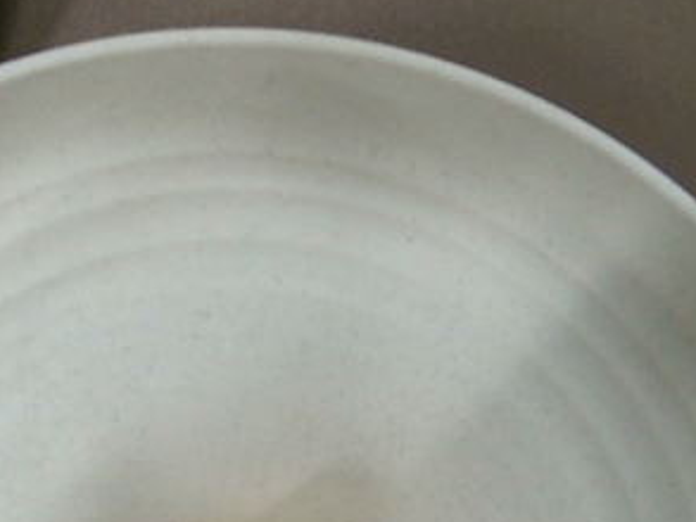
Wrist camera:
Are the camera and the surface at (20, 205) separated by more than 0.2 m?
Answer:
no
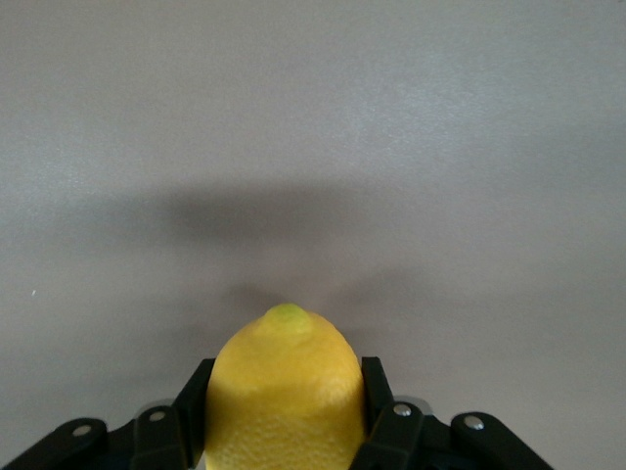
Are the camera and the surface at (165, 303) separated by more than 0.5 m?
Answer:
no
